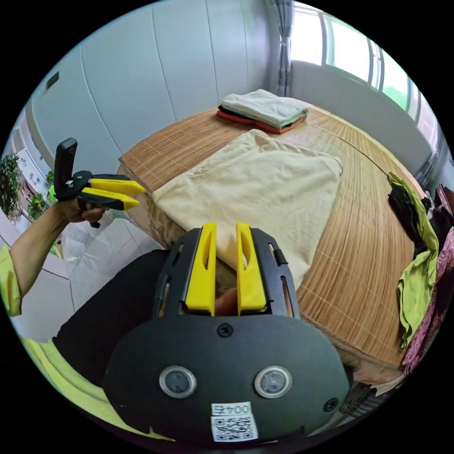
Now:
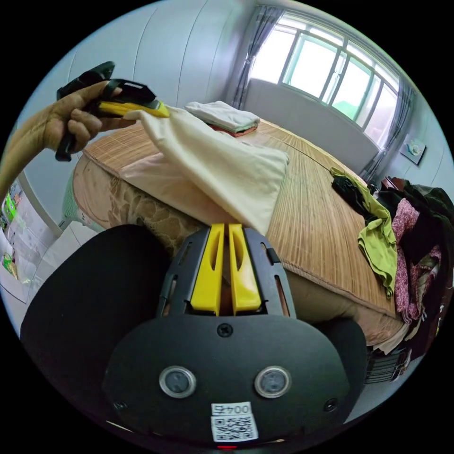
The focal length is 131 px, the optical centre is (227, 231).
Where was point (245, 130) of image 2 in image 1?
[291, 124]
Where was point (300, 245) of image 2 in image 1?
[326, 296]
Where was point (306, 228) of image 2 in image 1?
[343, 272]
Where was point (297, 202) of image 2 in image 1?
[342, 233]
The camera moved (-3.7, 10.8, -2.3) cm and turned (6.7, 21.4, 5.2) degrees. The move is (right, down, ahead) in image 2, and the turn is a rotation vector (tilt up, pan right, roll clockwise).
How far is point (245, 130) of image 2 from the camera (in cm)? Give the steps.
In image 1: (291, 124)
Lens distortion: too large to triangulate
Depth ≈ 69.6 cm
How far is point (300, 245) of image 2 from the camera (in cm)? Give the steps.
In image 1: (326, 296)
Lens distortion: too large to triangulate
Depth ≈ 26.6 cm
